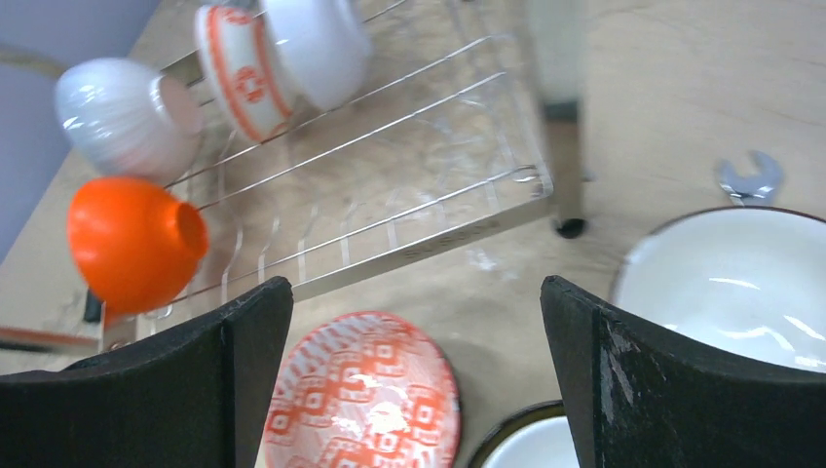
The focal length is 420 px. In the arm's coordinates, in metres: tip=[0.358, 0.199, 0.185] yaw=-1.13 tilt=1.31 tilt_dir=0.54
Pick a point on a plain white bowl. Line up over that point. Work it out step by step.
Plain white bowl: pixel (314, 26)
Where the gripper would land: (509, 349)
Offset right in the picture ≈ -0.095 m
Offset up in the picture ≈ 0.212 m
Picture right, in the arm's axes = (cos(yaw), sin(yaw)) = (cos(-1.13), sin(-1.13)) = (0.427, -0.904)
Picture up, in the arm's axes = (-sin(yaw), cos(yaw)) = (0.904, 0.427)
Move = offset right × picture right + offset up × picture up = -0.095 × (0.427, -0.904) + 0.212 × (0.904, 0.427) = (0.151, 0.176) m
New position = tip + move = (0.358, 0.199) + (0.151, 0.176) = (0.509, 0.375) m
Length of the move = √(0.151² + 0.176²) = 0.232 m
Lined up before moving (within 0.02 m)? 0.232 ≥ 0.02, so no
